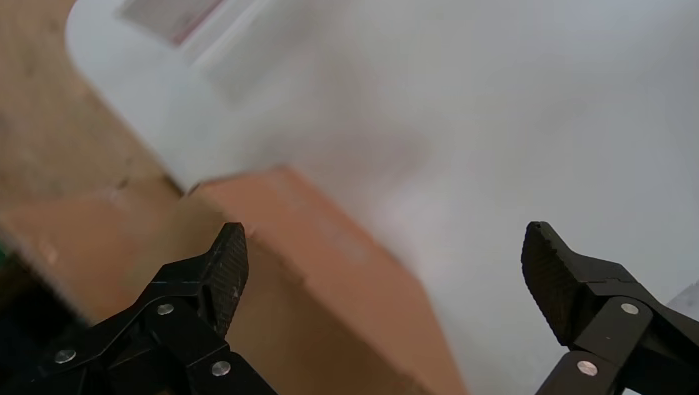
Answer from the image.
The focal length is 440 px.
### Distance of the spot at pixel (426, 149) from the lens?
1) 41 centimetres 2) 79 centimetres 3) 151 centimetres 4) 290 centimetres
1)

### How far does the camera sit from the spot at pixel (416, 195)?
1) 22 centimetres 2) 11 centimetres 3) 42 centimetres 4) 80 centimetres
3)

### The spot at pixel (449, 321): more than 19 centimetres from the lens or not?
1) Yes 2) No
1)

### Camera distance of the spot at pixel (582, 166)?
1) 129 centimetres 2) 73 centimetres 3) 42 centimetres 4) 226 centimetres
3)

### How far apart, point to point, are the spot at pixel (582, 166) and the spot at pixel (449, 321)?
1) 20 centimetres 2) 31 centimetres
1)

### I'm wondering how far the spot at pixel (499, 346) is from the spot at pixel (416, 195).
1) 19 centimetres 2) 28 centimetres
1)

### Along the viewing direction, how far away is the spot at pixel (477, 127)?
1) 76 centimetres 2) 41 centimetres
2)

### Checking: how far is the spot at pixel (499, 346) from my camera right now?
1) 13 centimetres 2) 7 centimetres 3) 24 centimetres 4) 45 centimetres
4)

